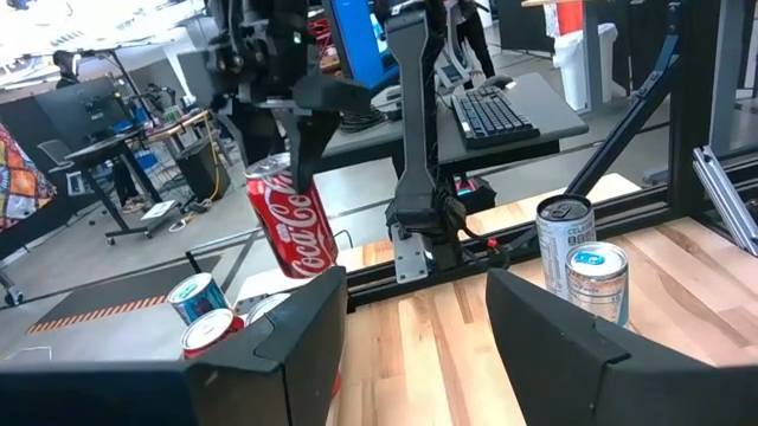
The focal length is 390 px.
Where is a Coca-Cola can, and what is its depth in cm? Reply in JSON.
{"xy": [290, 212], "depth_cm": 36.3}
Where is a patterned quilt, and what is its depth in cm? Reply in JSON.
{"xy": [27, 189], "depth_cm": 465.5}
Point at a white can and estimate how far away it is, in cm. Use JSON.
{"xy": [596, 260], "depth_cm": 35.4}
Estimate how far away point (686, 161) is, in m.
0.52
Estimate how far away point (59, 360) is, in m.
2.35
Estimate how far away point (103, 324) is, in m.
2.58
